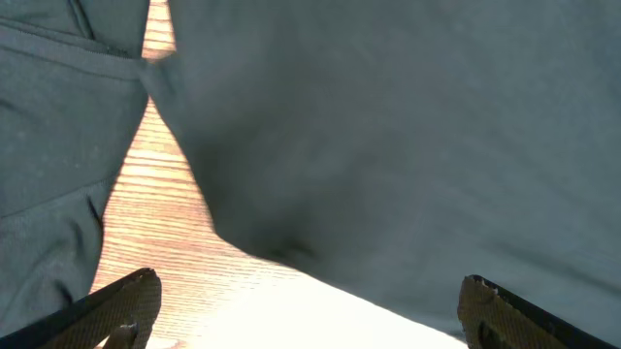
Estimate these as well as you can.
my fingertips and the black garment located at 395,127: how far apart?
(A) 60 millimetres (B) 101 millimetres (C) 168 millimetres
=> (C) 168 millimetres
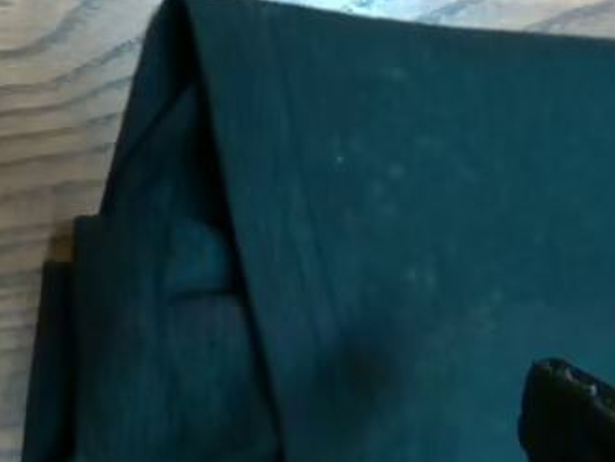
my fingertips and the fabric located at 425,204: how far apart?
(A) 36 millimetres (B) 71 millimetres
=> (B) 71 millimetres
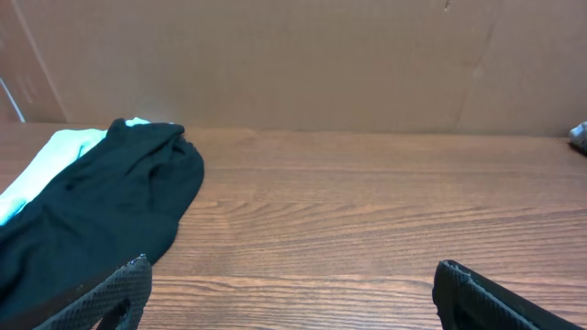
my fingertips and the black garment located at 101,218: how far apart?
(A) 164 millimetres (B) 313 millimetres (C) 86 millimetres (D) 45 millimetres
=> (B) 313 millimetres
